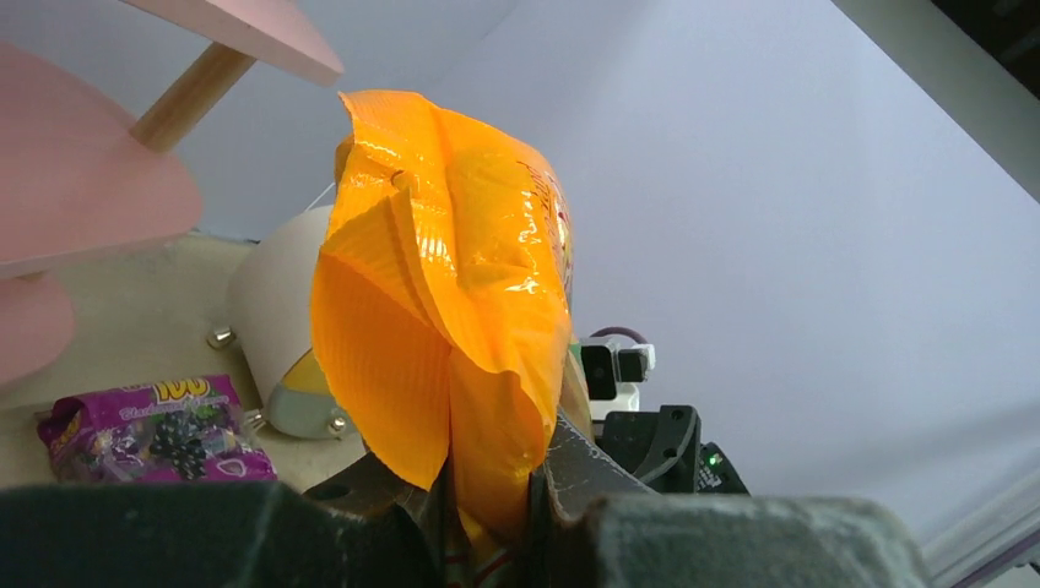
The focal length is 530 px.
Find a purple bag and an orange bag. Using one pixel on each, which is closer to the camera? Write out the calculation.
Purple bag: at (157, 431), depth ≈ 42.0 cm
Orange bag: at (442, 315), depth ≈ 7.4 cm
Comparison: 7.4 < 42.0
Closer to the camera: orange bag
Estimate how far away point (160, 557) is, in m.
0.030
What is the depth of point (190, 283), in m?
0.673
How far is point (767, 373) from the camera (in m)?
0.773
